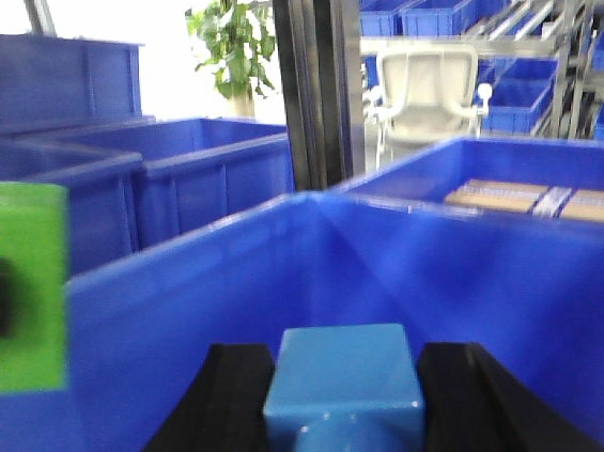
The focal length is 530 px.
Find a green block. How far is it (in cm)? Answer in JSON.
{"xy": [32, 208], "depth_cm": 16.4}
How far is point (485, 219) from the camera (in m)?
0.459
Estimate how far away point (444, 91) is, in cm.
215.1
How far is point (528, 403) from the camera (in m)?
0.088
